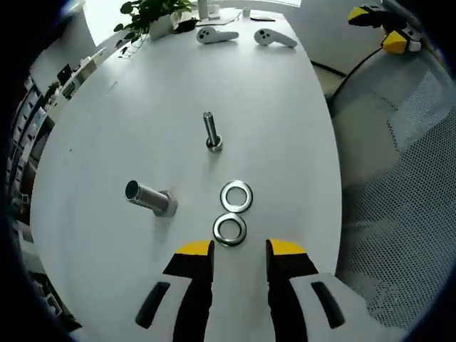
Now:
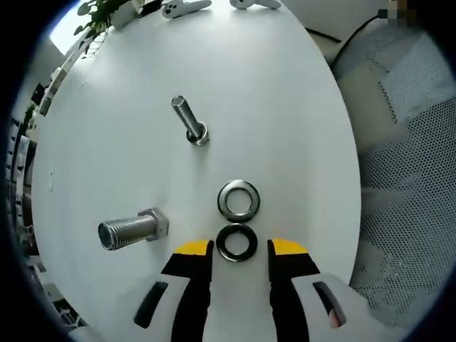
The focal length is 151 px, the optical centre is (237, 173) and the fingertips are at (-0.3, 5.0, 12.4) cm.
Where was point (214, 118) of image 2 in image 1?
[228, 134]
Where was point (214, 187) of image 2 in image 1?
[219, 184]
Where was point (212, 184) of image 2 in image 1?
[218, 182]
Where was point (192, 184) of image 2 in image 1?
[202, 179]
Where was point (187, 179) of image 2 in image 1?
[199, 174]
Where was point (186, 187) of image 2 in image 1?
[197, 180]
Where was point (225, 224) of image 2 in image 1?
[222, 212]
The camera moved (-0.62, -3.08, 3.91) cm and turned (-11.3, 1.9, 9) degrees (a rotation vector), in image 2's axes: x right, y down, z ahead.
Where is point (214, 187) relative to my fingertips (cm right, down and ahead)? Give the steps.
Match in image 1: (219, 184)
Lens distortion: small
Corrected for the turn = (219, 184) rotated by (11.3, -1.9, -9) degrees = (213, 157)
Disparity in y = 157 - 187 = -30 px
Pixels from centre = 157 - 173 = -16 px
Depth = (focal length * move down - pixels from centre * move ahead) / disparity = (151 * (-3.08) - (-16) * 3.91) / (-30) = (-465.08 - (-62.56)) / (-30) = -402.52 / (-30) = 13.4 cm
Right of the camera = (x - centre x) * depth / focal length = (214 - 237) * 13.4 / 151 = -2.0 cm
Down from the camera = (y - centre y) * depth / focal length = (187 - 173) * 13.4 / 151 = 1.2 cm
Offset = (right, down, depth) - fingertips = (-2.0, 1.2, 13.4) - (-0.3, 5.0, 12.4) = (-1.7, -3.8, 1.0) cm
Between the fingers? no
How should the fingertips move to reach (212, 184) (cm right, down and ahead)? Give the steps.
Match in image 1: (218, 182)
Lens distortion: small
Corrected for the turn = (218, 182) rotated by (11.3, -1.9, -9) degrees = (212, 155)
Disparity in y = 155 - 184 = -29 px
Pixels from centre = 155 - 173 = -18 px
Depth = (focal length * move down - pixels from centre * move ahead) / disparity = (151 * (-3.08) - (-18) * 3.91) / (-29) = (-465.08 - (-70.38)) / (-29) = -394.7 / (-29) = 13.6 cm
Right of the camera = (x - centre x) * depth / focal length = (212 - 237) * 13.6 / 151 = -2.3 cm
Down from the camera = (y - centre y) * depth / focal length = (184 - 173) * 13.6 / 151 = 1.0 cm
Offset = (right, down, depth) - fingertips = (-2.3, 1.0, 13.6) - (-0.3, 5.0, 12.4) = (-2.0, -4.0, 1.2) cm
Between the fingers? no
